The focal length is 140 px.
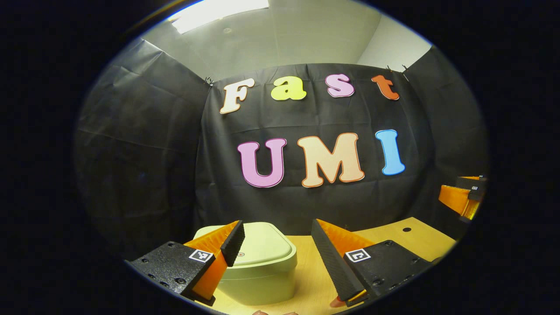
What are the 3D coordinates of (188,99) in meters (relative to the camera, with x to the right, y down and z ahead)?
(-0.605, -0.448, 0.692)

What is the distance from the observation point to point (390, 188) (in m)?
0.556

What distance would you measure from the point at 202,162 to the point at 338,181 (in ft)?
2.730

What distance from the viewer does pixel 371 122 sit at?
0.642m

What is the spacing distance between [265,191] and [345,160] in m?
0.463

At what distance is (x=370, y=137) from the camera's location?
25.15 inches

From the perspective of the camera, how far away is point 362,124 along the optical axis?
661 mm

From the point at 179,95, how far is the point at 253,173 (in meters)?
0.730

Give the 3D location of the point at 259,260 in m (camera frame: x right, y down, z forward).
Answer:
(-0.034, 0.193, 0.170)

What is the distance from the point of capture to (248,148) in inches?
30.03

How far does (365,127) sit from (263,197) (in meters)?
0.720

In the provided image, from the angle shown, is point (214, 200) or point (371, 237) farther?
point (214, 200)

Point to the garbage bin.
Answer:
[258, 279]

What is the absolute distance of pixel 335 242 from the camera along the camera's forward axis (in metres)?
0.090

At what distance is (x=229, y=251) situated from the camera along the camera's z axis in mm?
86

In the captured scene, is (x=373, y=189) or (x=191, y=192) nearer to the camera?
(x=373, y=189)

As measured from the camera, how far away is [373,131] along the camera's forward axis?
633 mm

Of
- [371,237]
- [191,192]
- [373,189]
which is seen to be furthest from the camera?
[191,192]
